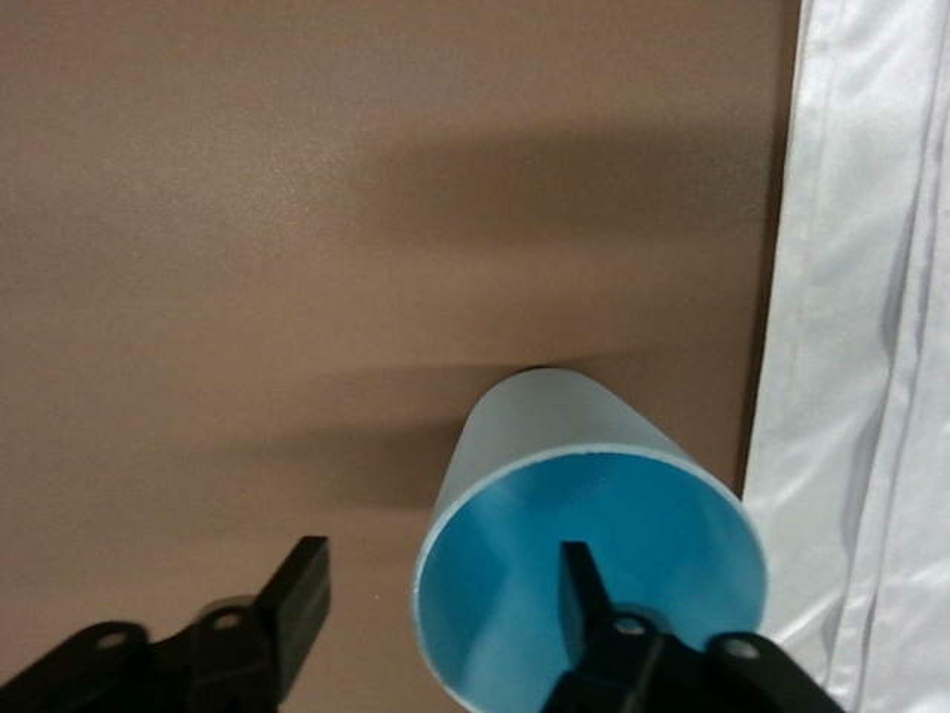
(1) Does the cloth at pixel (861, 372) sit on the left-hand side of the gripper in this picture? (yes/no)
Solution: No.
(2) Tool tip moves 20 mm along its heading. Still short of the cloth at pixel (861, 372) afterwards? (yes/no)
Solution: Yes.
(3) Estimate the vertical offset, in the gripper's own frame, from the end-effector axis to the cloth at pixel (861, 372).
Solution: Up 57 mm.
